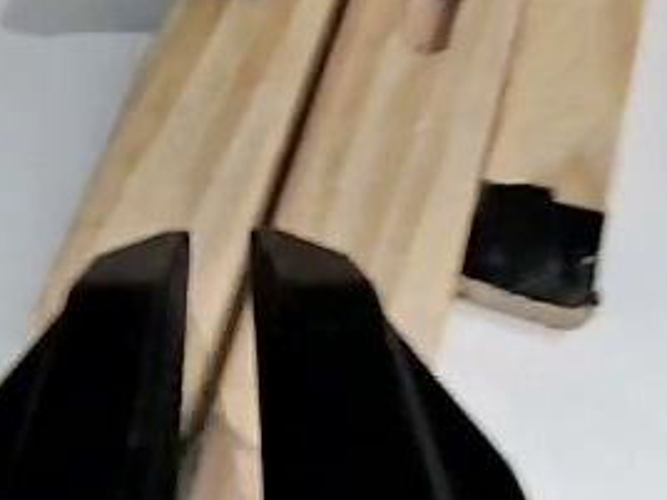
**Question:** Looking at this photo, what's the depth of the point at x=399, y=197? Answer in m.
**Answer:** about 0.145 metres

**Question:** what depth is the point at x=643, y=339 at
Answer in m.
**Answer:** about 0.159 metres

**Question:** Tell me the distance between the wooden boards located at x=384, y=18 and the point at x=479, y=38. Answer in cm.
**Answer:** about 1.9 centimetres

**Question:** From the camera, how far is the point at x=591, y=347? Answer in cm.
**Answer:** about 15.7 centimetres

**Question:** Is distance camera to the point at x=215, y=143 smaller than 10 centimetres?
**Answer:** no

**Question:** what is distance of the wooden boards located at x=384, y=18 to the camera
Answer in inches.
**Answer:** about 6.3 inches

